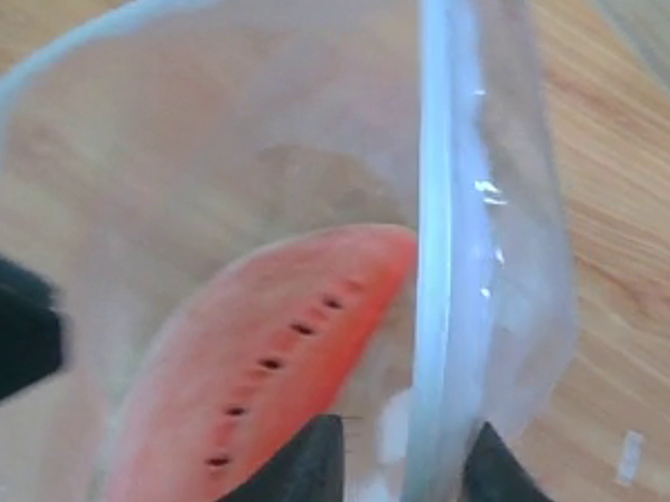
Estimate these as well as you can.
(1) Estimate how far from the lens the spot at pixel x=54, y=447 is. A rough figure will do.
Solution: 39 cm
(2) Say how far the spot at pixel x=659, y=137 is from the spot at pixel x=583, y=292. A rough figure will do.
Solution: 9 cm
(3) Of the two, the spot at pixel x=583, y=292 and the spot at pixel x=270, y=487, which one is farther back?
Solution: The spot at pixel x=583, y=292
(4) Give me the range from the camera to the spot at pixel x=592, y=104. A rough figure will do.
Solution: 44 cm
(5) What is the distance between the camera and the spot at pixel x=590, y=166? A rough figure will do.
Solution: 43 cm
(6) please estimate depth for the spot at pixel x=659, y=137
A rough figure will do.
Solution: 43 cm
(7) depth of the spot at pixel x=222, y=209
A rough figure will do.
Solution: 41 cm
